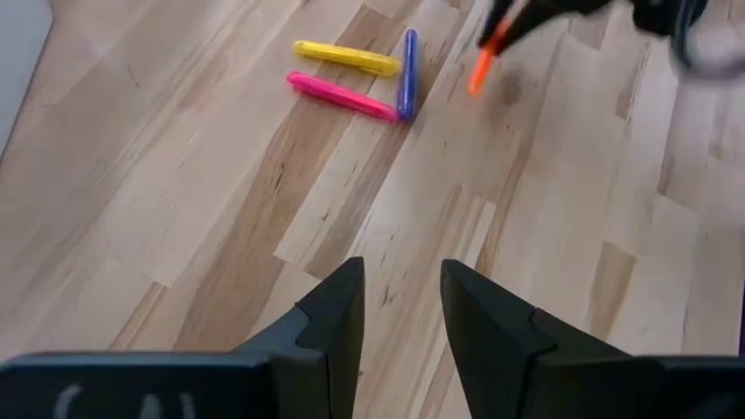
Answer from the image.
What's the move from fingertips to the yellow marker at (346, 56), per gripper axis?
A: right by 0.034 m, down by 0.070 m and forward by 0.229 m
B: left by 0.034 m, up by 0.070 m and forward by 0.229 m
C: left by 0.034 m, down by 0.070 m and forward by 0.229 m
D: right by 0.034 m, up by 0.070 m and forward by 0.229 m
B: left by 0.034 m, up by 0.070 m and forward by 0.229 m
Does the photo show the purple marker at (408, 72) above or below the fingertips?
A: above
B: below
A: above
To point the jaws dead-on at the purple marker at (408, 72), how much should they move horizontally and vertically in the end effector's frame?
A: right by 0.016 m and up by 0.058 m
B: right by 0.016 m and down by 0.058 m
A: right by 0.016 m and up by 0.058 m
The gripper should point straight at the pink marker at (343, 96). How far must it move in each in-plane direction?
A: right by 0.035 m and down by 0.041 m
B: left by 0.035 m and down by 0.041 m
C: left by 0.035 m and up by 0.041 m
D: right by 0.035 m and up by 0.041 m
C: left by 0.035 m and up by 0.041 m
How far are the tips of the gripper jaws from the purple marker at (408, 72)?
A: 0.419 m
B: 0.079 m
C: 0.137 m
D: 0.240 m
D: 0.240 m
